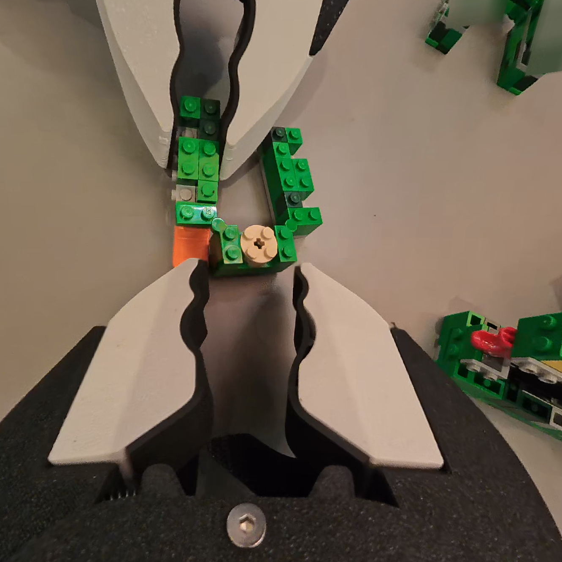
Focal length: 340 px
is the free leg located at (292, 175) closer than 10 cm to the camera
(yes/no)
No
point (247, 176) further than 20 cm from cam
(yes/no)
No
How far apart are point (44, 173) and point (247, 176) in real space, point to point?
~9.0 cm
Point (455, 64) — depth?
~22.5 cm
